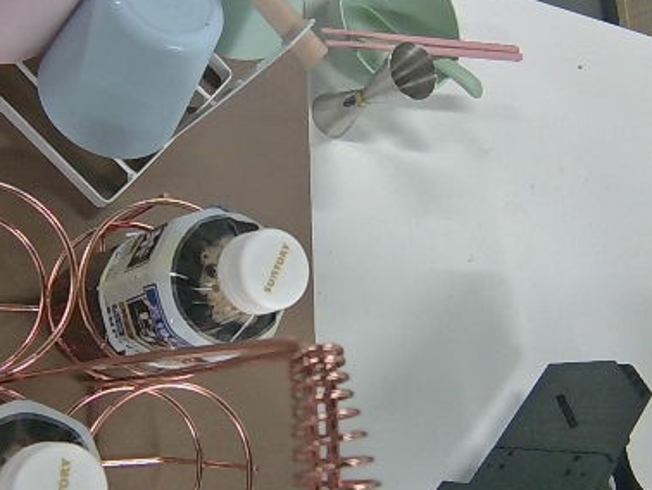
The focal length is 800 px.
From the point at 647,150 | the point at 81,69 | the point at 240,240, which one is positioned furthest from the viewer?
the point at 647,150

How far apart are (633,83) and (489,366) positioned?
16.65 inches

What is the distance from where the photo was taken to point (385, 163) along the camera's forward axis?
741 millimetres

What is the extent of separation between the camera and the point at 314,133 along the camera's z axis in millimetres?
704

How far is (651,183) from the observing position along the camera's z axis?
37.64 inches

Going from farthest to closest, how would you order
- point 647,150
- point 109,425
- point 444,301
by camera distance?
1. point 647,150
2. point 444,301
3. point 109,425

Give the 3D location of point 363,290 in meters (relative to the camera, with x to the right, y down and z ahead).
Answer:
(0.032, 0.040, 0.703)

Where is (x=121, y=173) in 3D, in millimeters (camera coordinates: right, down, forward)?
(-126, -44, 489)

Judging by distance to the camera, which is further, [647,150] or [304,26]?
[647,150]

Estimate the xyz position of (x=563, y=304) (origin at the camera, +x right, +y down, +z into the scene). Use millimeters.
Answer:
(242, 61, 839)

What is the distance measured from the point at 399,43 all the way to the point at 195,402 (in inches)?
13.77

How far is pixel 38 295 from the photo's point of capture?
45.1 cm

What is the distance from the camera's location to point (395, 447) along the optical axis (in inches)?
27.22

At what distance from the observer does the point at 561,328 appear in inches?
32.73

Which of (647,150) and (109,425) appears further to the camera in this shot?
(647,150)

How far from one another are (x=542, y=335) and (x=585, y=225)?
0.14 m

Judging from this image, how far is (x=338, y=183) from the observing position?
27.90 inches

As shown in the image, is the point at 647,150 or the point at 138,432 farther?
the point at 647,150

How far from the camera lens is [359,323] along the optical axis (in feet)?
2.28

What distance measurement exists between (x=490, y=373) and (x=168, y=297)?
0.49 meters

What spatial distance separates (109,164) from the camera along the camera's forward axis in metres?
0.48

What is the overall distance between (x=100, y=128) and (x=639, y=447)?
2.311 ft

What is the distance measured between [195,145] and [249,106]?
0.05 meters
